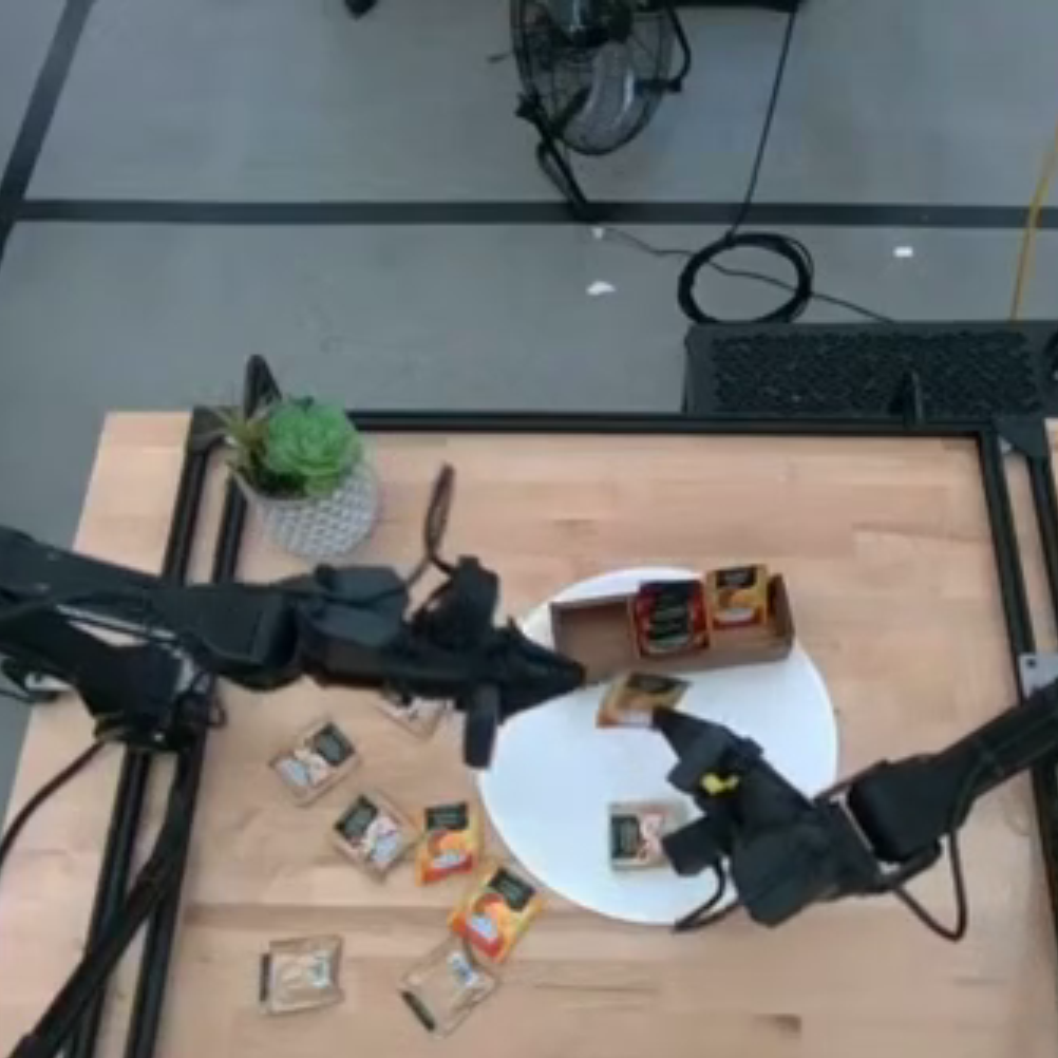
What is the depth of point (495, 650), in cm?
80.1
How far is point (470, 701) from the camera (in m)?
0.715
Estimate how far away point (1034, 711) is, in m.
0.681
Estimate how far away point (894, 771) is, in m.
0.733
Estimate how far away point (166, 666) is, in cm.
92.3
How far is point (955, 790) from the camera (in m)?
0.712
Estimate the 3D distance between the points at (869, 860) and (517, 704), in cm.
28.4
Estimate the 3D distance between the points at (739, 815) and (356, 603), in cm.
33.7
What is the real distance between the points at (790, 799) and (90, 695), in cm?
60.7
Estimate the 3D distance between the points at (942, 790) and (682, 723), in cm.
21.3
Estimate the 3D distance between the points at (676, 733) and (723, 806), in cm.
7.3
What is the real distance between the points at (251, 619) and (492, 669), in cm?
18.0
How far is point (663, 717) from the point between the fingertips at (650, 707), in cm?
2.0
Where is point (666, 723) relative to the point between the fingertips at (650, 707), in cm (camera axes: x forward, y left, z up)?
-2.0, -1.2, -1.0
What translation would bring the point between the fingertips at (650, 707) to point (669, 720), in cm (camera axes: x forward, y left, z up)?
-2.0, -1.5, -0.8
